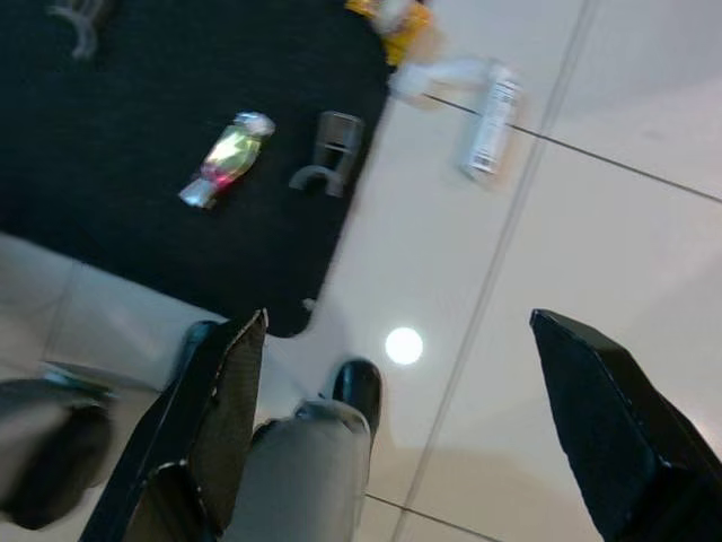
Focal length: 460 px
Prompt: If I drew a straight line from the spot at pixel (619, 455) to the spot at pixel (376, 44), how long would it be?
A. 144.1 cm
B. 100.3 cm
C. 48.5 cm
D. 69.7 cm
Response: D

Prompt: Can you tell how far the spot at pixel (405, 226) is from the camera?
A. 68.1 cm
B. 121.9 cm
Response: A

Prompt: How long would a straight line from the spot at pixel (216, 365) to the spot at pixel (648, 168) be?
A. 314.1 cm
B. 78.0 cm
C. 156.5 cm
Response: B

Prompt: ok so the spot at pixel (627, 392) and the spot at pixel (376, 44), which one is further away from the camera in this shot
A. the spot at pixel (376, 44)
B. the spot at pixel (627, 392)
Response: A

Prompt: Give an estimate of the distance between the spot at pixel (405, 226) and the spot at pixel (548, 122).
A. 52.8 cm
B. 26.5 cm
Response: B

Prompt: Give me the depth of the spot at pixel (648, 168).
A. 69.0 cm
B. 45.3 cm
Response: A

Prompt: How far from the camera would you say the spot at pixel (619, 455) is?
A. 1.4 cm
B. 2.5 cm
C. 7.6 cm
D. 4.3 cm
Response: C

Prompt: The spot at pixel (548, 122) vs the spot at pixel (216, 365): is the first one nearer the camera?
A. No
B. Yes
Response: A

